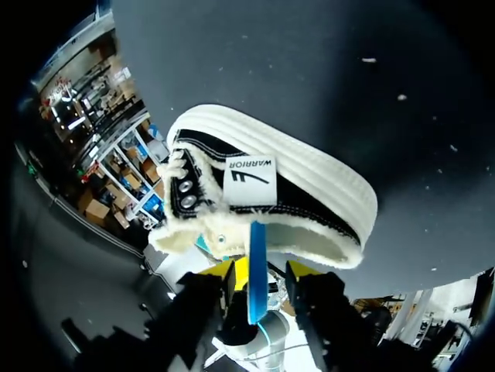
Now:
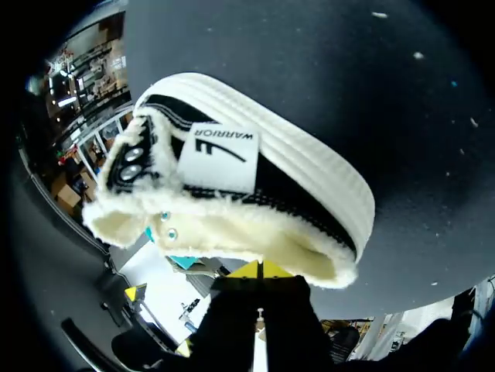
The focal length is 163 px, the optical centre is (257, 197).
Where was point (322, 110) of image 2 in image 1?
[324, 133]
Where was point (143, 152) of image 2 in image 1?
[192, 183]
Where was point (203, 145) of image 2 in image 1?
[238, 175]
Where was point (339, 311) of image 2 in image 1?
[364, 289]
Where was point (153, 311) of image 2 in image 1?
hidden
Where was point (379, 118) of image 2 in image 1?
[369, 138]
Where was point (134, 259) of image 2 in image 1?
[170, 257]
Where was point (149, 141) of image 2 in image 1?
[195, 174]
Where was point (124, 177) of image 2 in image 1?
[185, 206]
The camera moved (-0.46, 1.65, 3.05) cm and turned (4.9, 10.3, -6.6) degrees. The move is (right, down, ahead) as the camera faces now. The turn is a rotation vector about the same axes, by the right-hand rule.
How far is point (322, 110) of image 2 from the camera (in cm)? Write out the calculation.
Same point in image 1: (324, 133)
Lens distortion: too large to triangulate
Depth: about 7.0 cm
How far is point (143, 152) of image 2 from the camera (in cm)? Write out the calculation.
Same point in image 1: (192, 183)
Lens distortion: too large to triangulate
Depth: about 7.0 cm
